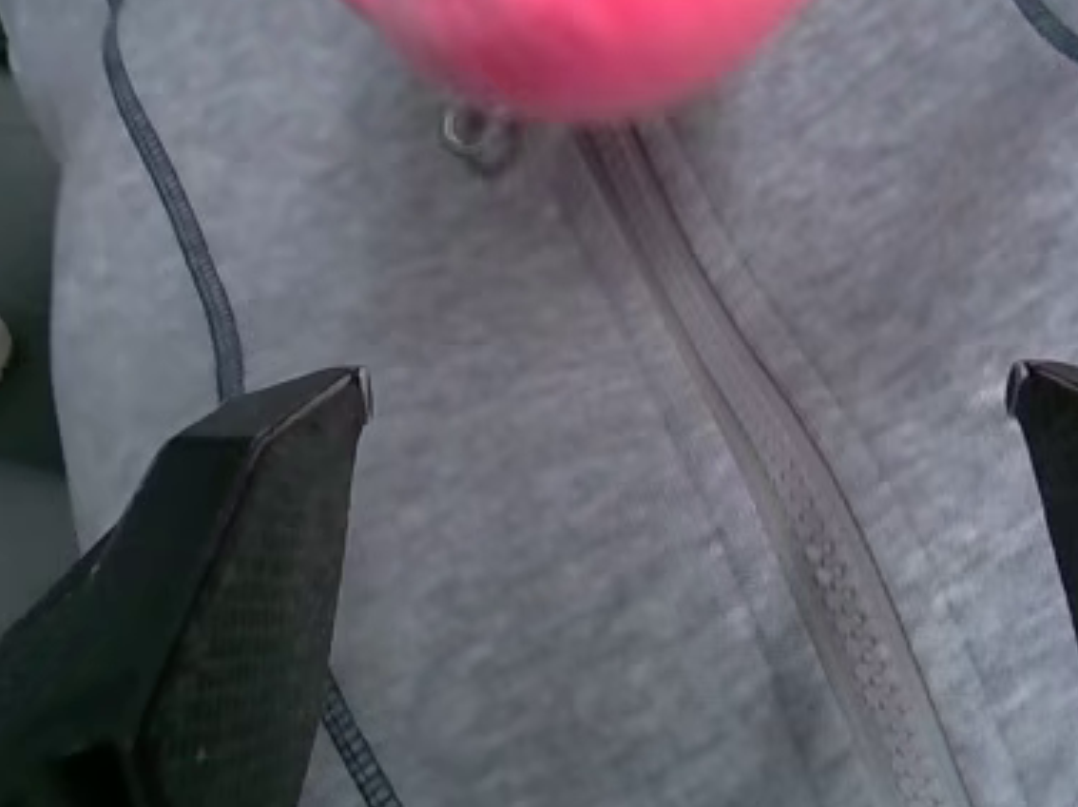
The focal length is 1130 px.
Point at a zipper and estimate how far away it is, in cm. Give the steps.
Position in the image: (848, 614)
Edge pixels: (786, 568), (861, 534)
Size in pixels = sqrt((861 - 786)^2 + (568 - 534)^2) = 82 px
Physical size ≈ 1.3 cm
Depth = focal length * physical size / size in pixels = 1130 * 1.3 / 82 = 17.9 cm
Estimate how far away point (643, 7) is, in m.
0.13
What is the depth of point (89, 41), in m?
0.28
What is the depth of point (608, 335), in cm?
20.6
